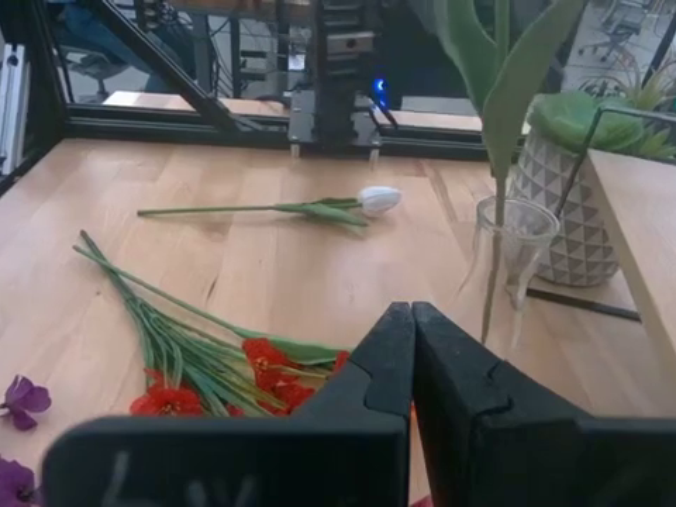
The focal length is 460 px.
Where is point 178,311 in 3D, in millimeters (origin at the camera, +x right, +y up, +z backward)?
(-125, -46, -366)

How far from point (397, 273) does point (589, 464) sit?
0.394 m

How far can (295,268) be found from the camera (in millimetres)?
423

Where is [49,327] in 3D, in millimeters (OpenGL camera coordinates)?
(-211, -54, -347)

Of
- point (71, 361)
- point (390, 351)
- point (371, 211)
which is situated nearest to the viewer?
point (390, 351)

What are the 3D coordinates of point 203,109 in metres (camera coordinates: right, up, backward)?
(-0.170, 0.184, -0.590)

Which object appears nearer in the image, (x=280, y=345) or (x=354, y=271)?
(x=280, y=345)

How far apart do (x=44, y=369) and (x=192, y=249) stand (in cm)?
15.5

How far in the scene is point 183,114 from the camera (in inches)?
24.83

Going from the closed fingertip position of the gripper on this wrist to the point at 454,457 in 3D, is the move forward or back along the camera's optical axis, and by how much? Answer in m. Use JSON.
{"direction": "back", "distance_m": 0.038}

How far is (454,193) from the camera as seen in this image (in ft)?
1.845

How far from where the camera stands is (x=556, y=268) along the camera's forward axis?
42.2 centimetres

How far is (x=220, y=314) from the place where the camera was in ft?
1.212

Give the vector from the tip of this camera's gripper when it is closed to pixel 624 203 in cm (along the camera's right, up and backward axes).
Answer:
(15.7, 4.8, -15.6)

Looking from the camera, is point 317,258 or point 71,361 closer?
point 71,361

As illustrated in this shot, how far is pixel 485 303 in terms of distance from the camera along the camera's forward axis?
285 mm

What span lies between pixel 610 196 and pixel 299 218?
0.993 ft

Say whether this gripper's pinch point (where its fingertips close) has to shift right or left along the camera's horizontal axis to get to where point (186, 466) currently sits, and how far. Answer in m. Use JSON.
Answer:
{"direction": "left", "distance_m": 0.029}

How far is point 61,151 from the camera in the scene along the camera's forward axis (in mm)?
565

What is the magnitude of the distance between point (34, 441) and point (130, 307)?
0.112m

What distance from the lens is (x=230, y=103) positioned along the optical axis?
73.6 centimetres

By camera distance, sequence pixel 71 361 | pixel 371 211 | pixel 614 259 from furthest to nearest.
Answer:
pixel 371 211 > pixel 614 259 > pixel 71 361

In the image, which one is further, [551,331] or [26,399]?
[551,331]

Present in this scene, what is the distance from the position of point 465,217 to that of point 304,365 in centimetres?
29.8

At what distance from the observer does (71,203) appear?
47.9 cm

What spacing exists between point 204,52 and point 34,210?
147.0 cm

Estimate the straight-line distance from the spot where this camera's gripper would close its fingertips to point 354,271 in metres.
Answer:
0.317
